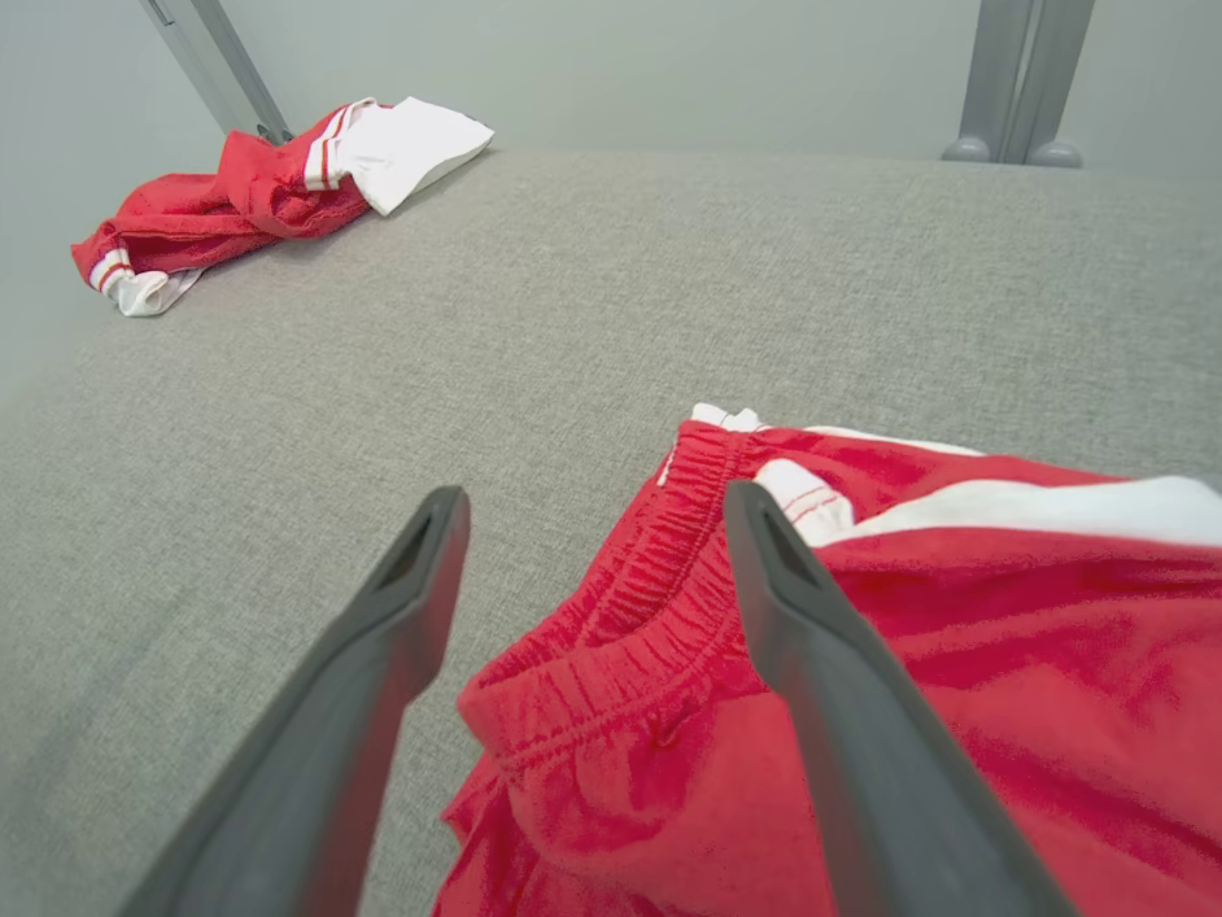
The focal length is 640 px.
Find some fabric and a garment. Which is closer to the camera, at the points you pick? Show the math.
Fabric: at (101, 581), depth ≈ 26.8 cm
Garment: at (287, 192), depth ≈ 38.1 cm
Compare the depths: 26.8 < 38.1
Closer: fabric
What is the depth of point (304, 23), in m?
0.852
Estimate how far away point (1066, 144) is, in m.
0.508
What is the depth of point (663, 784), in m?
0.122
